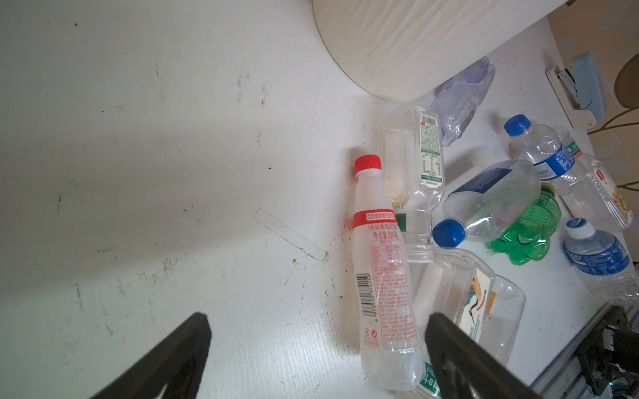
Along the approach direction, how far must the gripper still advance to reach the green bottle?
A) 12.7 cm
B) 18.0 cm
B
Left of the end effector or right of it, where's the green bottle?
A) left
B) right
B
